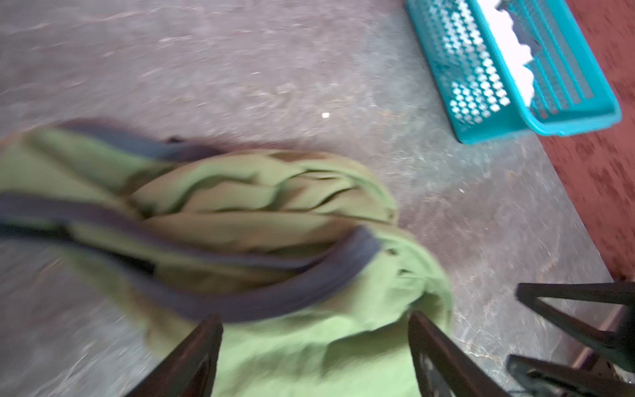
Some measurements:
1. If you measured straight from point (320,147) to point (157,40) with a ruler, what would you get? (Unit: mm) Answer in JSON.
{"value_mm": 208}
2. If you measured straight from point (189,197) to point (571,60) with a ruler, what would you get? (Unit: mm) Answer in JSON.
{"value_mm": 617}
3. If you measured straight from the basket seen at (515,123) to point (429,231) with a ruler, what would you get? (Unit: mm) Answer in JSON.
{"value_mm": 168}
